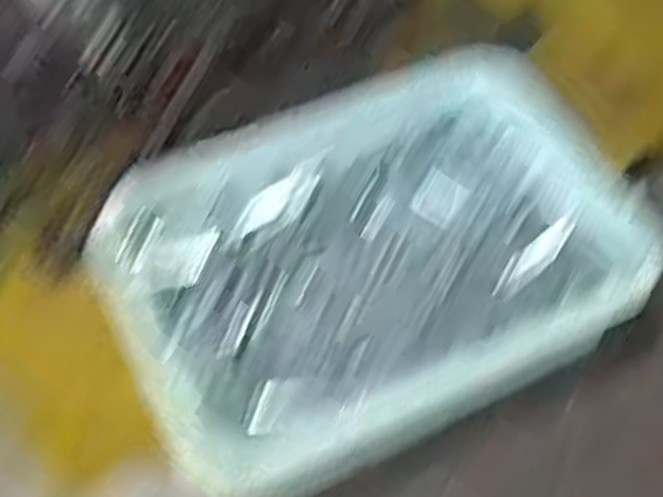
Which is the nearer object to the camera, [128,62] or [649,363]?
[649,363]

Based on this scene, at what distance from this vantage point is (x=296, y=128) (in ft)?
1.261

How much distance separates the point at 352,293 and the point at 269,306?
0.107ft

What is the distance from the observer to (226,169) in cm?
36.7

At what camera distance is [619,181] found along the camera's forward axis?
0.337m

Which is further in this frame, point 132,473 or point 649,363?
point 649,363

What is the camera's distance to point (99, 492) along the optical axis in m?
0.318

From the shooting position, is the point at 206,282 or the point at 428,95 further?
the point at 428,95

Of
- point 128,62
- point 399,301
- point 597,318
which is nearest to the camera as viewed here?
point 597,318

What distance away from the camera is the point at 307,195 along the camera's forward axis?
37.0 centimetres

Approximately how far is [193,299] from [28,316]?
0.231 feet

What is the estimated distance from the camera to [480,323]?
34.2 cm

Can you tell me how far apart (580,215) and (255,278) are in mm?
121

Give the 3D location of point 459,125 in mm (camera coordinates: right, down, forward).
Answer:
(52, -50, 378)

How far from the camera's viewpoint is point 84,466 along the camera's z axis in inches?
12.77

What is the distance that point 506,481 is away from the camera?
31.8cm

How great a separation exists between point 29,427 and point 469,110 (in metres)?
0.206

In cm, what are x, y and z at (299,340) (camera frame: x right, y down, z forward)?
(-1.2, 3.3, 34.1)

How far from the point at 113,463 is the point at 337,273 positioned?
4.19 inches

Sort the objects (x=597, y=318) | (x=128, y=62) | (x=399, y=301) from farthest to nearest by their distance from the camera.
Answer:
(x=128, y=62)
(x=399, y=301)
(x=597, y=318)

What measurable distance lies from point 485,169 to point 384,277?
0.059 meters

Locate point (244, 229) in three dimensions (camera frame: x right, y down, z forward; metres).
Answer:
(-0.033, -0.007, 0.357)

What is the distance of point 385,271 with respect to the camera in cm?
36.3
